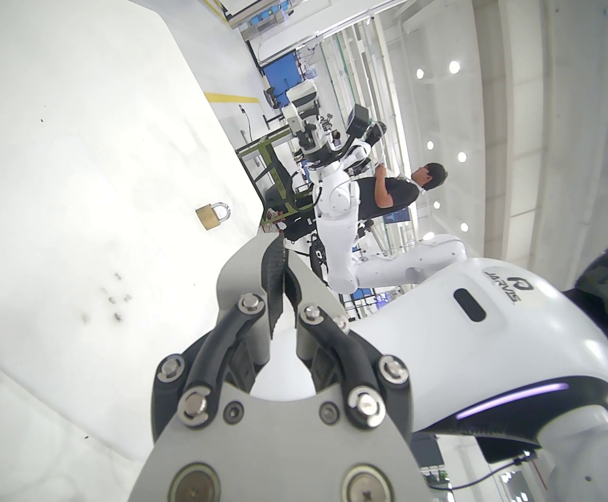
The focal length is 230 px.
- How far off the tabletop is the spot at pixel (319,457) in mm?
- ~229 mm
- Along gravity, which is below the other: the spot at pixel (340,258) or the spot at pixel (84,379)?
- the spot at pixel (84,379)
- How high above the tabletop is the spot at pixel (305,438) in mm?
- ~226 mm
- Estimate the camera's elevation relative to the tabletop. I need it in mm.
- ~249 mm
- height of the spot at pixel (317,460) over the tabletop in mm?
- ~228 mm
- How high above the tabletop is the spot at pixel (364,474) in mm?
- ~238 mm
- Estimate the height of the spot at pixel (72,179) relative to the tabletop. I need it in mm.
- ~0 mm
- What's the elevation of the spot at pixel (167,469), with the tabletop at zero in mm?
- ~197 mm
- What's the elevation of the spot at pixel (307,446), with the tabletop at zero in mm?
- ~226 mm
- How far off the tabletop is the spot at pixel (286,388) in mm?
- ~65 mm
